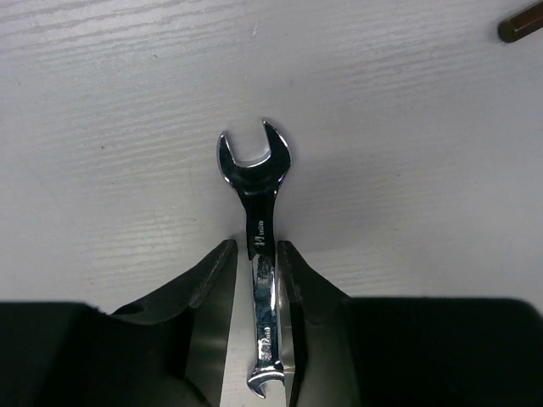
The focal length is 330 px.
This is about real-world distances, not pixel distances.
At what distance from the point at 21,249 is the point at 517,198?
0.695ft

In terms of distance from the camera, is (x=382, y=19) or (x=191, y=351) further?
(x=382, y=19)

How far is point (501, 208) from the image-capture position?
0.453 feet

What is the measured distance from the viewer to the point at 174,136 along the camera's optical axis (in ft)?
0.404

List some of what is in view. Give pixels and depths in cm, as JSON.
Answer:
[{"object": "silver wrench", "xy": [255, 174], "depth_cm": 12.8}]

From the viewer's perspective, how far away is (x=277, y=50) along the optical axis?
0.112 m

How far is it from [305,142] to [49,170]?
9.9cm

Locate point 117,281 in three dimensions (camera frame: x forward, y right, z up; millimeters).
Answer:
(150, -68, -33)

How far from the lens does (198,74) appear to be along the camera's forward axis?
11.4 cm

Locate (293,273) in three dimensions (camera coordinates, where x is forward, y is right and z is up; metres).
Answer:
(0.101, 0.008, -0.020)

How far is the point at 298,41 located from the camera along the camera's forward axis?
111mm

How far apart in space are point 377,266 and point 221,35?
0.113 meters

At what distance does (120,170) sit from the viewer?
0.128 metres

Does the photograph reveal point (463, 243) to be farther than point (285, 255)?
Yes

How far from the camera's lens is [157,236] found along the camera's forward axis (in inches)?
5.53

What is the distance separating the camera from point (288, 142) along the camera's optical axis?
0.409 feet

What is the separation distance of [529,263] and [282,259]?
0.119m

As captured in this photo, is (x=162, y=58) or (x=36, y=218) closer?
(x=162, y=58)
